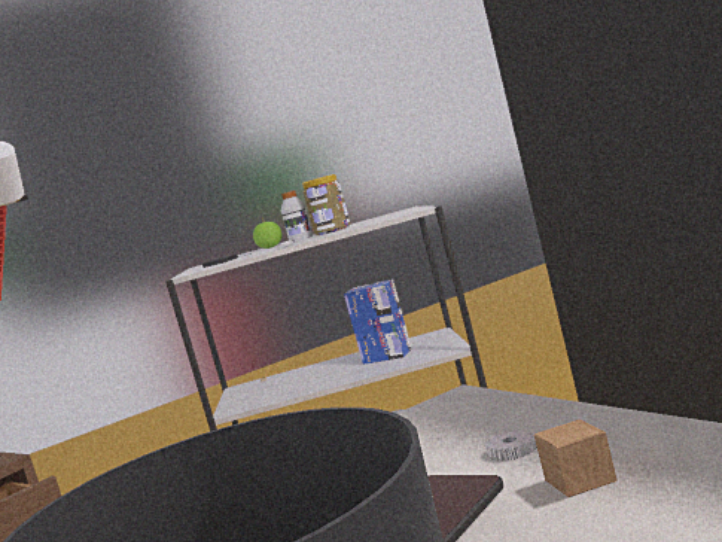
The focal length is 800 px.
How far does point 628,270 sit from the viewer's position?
2.697 feet

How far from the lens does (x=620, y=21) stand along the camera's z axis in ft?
2.461

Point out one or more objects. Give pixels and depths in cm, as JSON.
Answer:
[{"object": "gear", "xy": [509, 445], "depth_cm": 61.2}, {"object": "block", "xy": [575, 457], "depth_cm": 52.0}]

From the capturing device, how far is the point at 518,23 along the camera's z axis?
857 mm

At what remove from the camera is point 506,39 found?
2.881 ft

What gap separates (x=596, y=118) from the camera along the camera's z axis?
804 millimetres
